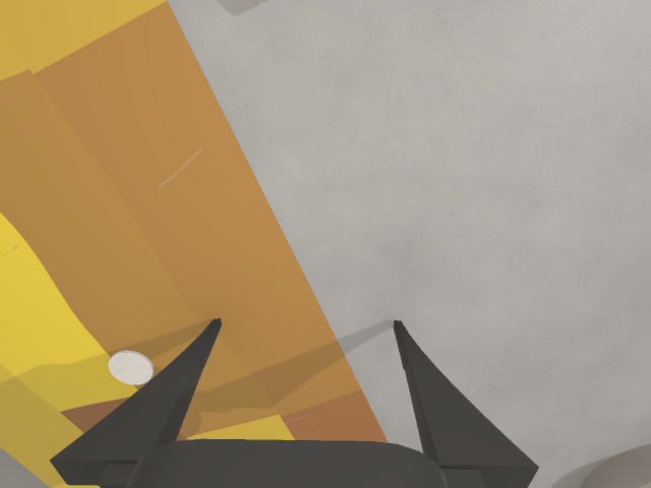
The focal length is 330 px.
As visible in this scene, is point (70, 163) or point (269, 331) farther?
point (269, 331)

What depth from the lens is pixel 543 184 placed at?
132mm

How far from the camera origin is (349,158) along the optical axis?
0.127 meters

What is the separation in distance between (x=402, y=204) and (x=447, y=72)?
50 mm

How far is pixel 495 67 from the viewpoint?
11.4 cm

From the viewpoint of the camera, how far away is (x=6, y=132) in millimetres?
123

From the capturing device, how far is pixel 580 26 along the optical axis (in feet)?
0.358

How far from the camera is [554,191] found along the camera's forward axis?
133 mm

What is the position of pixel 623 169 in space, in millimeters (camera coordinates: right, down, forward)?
(118, -30, 129)

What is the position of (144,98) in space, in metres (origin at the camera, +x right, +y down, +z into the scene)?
(-0.065, -0.053, 0.118)

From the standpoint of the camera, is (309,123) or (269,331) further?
(269,331)

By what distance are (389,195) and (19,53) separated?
0.461 ft

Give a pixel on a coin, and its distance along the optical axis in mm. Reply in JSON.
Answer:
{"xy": [130, 367], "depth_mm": 169}

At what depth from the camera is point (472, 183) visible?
0.131 meters

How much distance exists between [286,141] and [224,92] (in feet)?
0.091

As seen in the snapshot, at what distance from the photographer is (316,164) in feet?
0.421

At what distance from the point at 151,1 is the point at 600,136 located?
6.56 inches
